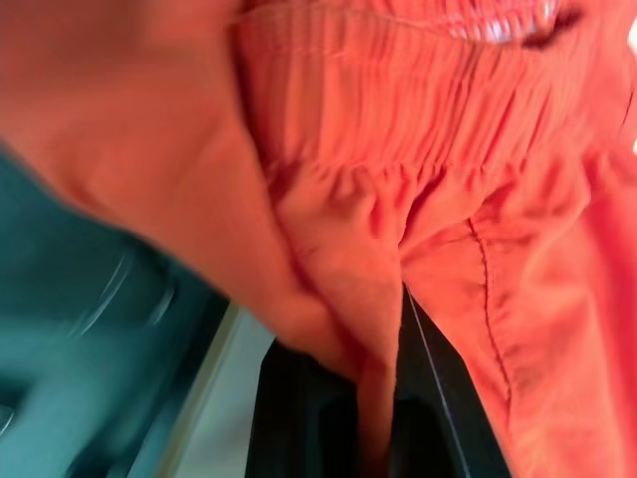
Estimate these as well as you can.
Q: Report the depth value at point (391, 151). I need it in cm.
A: It's 7.9 centimetres away.
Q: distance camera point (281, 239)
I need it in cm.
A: I'd say 6.4 centimetres.
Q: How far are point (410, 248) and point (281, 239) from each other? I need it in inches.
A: Straight line: 1.6 inches.
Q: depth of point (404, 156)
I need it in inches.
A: Close to 3.2 inches.
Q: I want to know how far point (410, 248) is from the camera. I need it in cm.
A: I'd estimate 9.3 centimetres.
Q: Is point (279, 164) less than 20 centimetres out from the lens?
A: yes
